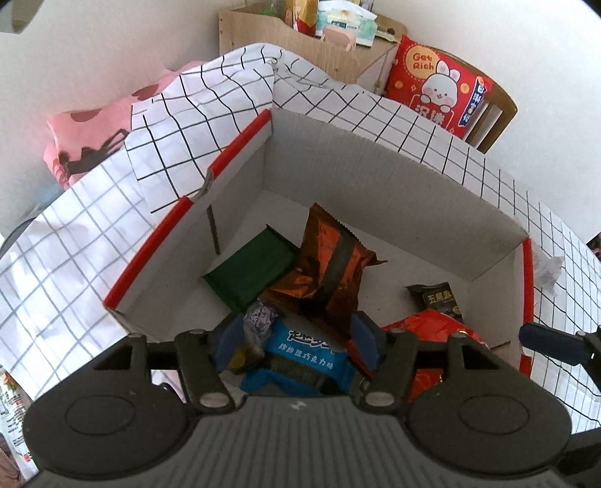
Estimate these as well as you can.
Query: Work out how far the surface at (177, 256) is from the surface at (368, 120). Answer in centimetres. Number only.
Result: 37.3
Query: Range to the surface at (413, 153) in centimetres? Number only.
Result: 38.9
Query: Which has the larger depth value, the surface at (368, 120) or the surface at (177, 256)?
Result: surface at (368, 120)
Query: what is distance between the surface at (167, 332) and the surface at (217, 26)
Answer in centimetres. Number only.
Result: 63.6
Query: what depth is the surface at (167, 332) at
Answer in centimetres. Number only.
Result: 21.5
